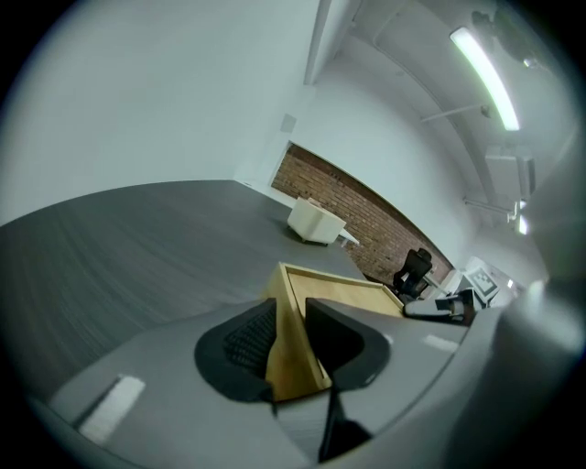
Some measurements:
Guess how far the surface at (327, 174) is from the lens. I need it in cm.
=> I'd say 175.4 centimeters.
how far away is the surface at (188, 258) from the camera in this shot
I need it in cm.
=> Depth: 18.2 centimeters.
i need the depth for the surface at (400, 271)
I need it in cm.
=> Estimated at 185.7 centimeters.
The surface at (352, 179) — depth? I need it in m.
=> I'd say 1.765 meters.
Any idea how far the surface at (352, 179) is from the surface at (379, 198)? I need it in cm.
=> I'd say 52.8 centimeters.
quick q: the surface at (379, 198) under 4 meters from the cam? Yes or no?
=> yes
